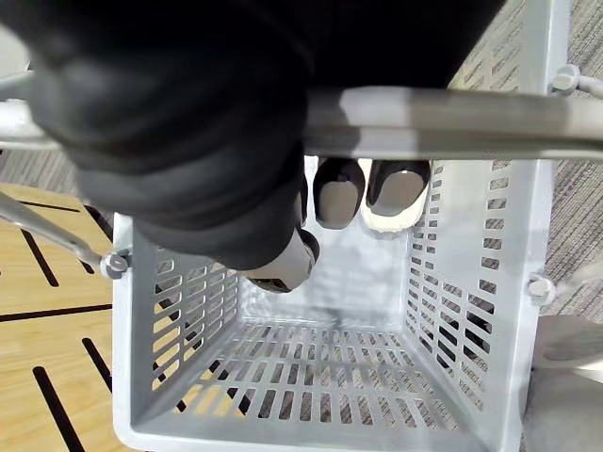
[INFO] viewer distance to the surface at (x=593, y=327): 183 millimeters
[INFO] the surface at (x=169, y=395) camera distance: 223 millimeters
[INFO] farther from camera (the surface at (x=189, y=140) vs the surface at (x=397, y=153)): The surface at (x=397, y=153)
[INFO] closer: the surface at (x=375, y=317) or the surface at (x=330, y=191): The surface at (x=330, y=191)
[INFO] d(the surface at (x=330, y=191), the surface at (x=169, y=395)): 220 millimeters
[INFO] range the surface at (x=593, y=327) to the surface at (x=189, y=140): 265 millimeters
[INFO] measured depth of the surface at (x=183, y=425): 202 millimeters
